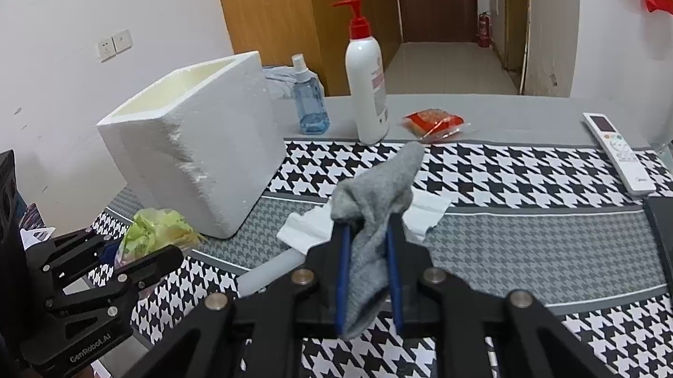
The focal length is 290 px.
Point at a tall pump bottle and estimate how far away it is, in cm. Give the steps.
Location: (366, 82)
Endpoints: (346, 74), (383, 67)
Size in pixels = √((383 − 346)² + (74 − 67)²) = 38 px
Actual size ≈ 4.8 cm
Distance from the camera = focal length × actual size / size in pixels = 290 × 4.8 / 38 = 36.6 cm
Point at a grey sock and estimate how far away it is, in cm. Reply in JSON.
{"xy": [374, 212], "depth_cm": 10.7}
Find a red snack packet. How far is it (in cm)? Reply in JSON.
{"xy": [434, 121], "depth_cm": 37.2}
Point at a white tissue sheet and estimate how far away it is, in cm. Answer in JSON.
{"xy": [426, 208], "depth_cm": 27.7}
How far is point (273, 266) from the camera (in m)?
0.232
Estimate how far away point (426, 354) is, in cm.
15.9
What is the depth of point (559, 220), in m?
0.231
